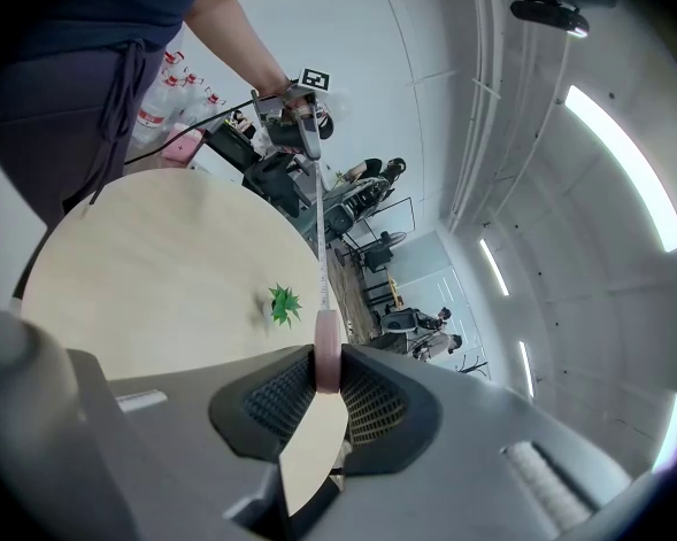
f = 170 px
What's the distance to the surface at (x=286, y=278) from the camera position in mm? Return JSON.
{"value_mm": 601}

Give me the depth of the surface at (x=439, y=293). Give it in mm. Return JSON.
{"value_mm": 4084}

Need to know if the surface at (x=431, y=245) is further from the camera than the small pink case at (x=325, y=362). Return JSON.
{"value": true}

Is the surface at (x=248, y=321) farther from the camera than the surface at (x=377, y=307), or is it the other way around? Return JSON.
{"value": "surface at (x=377, y=307)"}

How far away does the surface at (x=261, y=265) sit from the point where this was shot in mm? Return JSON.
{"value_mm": 507}

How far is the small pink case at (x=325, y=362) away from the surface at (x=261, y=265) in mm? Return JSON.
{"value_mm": 476}

